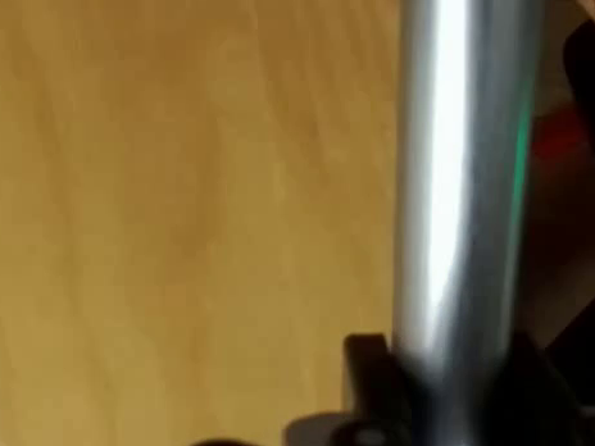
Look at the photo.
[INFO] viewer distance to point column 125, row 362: 0.24m.
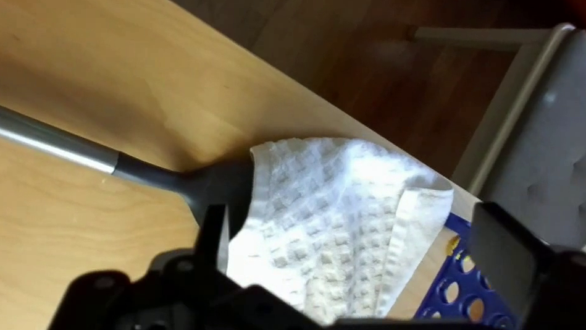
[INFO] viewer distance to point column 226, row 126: 0.39m.
